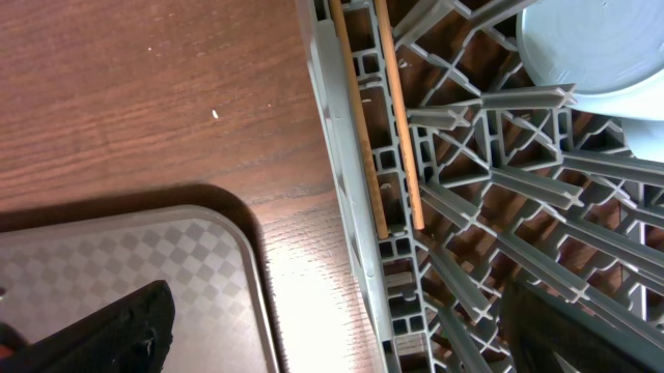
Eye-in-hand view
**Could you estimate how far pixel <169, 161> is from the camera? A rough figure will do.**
Approximately 10 in.

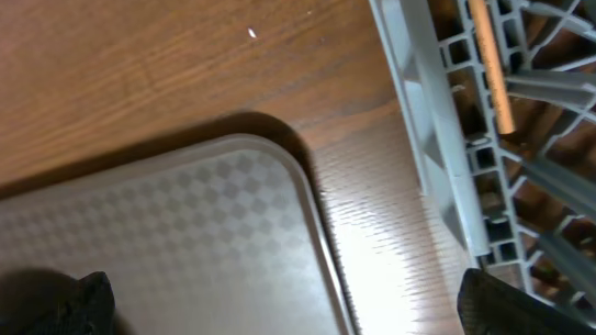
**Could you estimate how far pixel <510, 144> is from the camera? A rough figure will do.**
Approximately 9 in.

